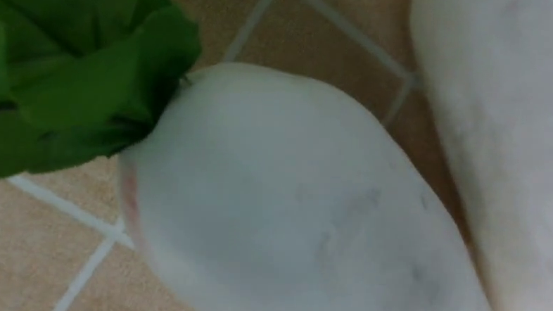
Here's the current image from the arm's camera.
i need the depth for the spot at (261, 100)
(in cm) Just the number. 13
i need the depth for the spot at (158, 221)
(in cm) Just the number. 12
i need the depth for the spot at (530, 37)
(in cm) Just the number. 15
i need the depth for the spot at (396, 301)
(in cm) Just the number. 14
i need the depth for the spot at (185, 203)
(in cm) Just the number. 12
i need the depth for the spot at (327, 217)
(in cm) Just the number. 13
